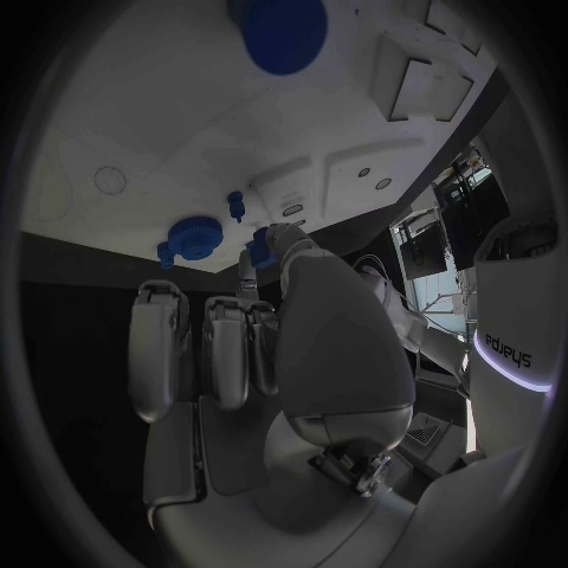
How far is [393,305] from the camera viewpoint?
40.8 centimetres

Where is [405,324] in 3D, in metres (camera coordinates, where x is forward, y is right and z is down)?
(0.429, 0.417, 0.111)

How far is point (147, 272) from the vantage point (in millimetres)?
200

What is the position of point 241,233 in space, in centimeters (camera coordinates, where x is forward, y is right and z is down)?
(20.8, -5.2, -5.4)

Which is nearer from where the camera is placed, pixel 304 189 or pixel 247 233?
pixel 304 189

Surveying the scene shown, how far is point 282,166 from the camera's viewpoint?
0.388 feet

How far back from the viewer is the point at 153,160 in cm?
6.8

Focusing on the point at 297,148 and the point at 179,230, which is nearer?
the point at 297,148

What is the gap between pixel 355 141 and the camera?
10.6 centimetres

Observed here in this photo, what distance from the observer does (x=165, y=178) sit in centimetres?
8.4

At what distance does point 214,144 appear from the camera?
0.081 meters

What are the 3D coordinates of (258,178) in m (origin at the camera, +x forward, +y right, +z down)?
(0.123, -0.019, -0.072)

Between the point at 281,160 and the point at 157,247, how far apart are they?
15.4 centimetres

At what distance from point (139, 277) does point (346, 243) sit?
525 millimetres

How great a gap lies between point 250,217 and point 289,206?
4.6 cm

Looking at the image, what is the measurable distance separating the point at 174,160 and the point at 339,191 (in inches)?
6.43

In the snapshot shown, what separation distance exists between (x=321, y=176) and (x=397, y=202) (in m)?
0.225

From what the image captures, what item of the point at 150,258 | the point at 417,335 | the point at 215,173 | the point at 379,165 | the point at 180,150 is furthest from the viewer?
the point at 417,335

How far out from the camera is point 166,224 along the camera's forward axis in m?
0.127

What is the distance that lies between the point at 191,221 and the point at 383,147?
192mm

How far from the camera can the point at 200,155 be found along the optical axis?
0.273 feet

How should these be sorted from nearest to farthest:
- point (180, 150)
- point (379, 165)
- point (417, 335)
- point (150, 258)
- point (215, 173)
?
point (180, 150) < point (215, 173) < point (379, 165) < point (150, 258) < point (417, 335)

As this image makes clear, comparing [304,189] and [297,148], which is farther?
[304,189]
